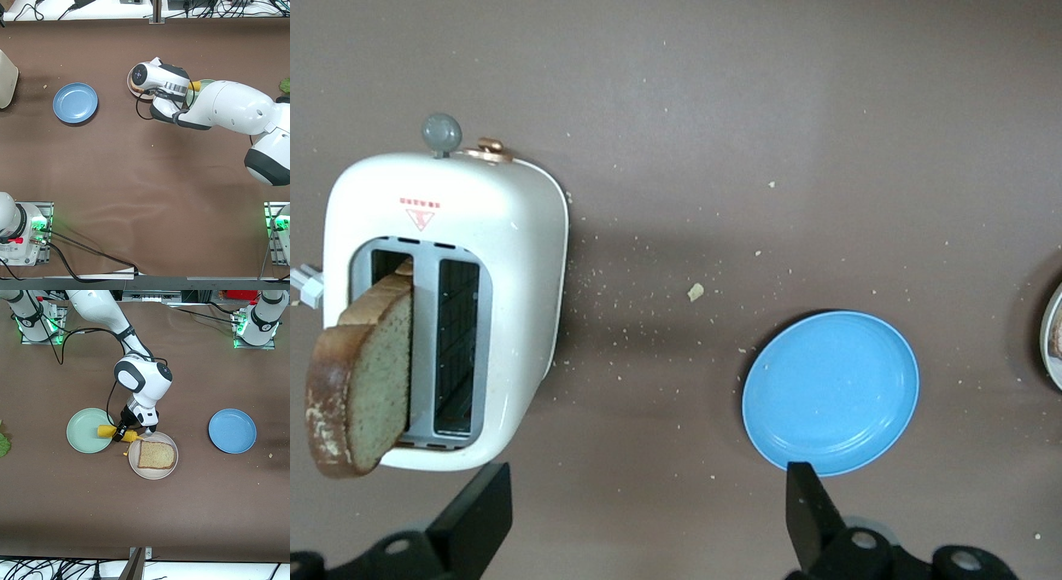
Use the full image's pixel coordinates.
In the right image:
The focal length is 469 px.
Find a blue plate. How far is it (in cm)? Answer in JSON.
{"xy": [830, 390], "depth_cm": 52.4}
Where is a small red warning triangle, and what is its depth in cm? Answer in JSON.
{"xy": [419, 219], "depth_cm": 28.7}
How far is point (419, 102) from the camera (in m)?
0.414
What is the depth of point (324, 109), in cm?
40.9
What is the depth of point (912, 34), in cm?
43.7
